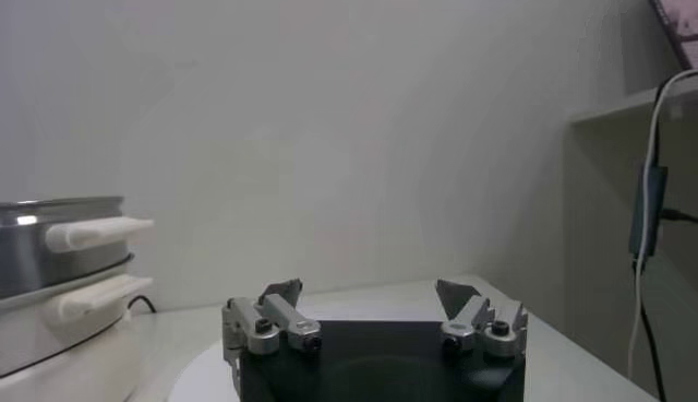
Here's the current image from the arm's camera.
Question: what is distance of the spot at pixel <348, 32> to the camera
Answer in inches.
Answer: Close to 25.6in.

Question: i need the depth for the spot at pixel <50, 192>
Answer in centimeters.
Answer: Roughly 68.0cm.

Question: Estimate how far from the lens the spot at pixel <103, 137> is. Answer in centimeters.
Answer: That's 67.3cm.

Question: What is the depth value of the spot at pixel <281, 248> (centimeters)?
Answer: It's 67.7cm away.

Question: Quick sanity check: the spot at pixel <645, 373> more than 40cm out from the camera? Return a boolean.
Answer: true

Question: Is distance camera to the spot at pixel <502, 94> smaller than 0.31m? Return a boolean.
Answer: false

